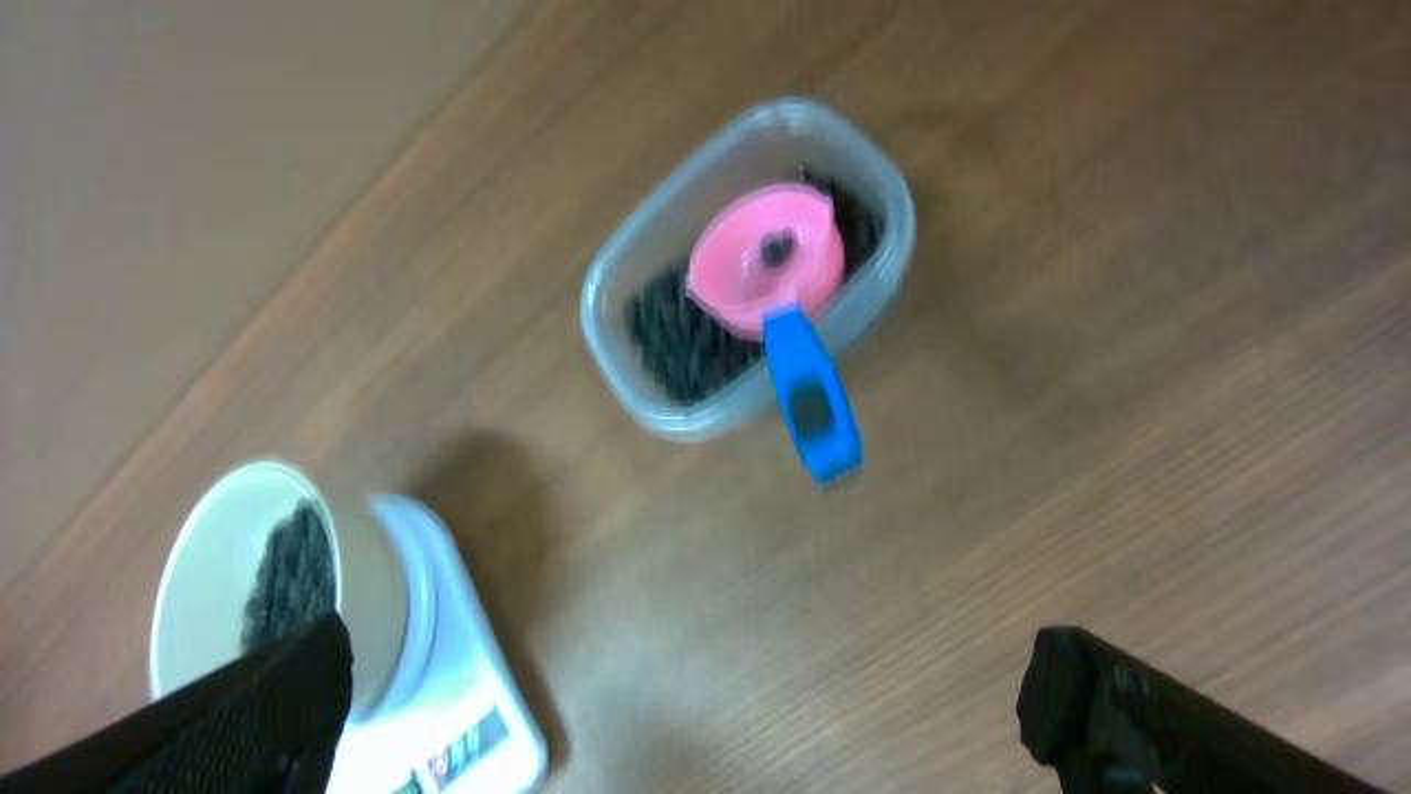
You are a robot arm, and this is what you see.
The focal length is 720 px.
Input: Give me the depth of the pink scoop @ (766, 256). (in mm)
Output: Around 360 millimeters
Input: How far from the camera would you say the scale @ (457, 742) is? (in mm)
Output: Around 406 millimeters
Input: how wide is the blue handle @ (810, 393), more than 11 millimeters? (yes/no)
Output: Yes
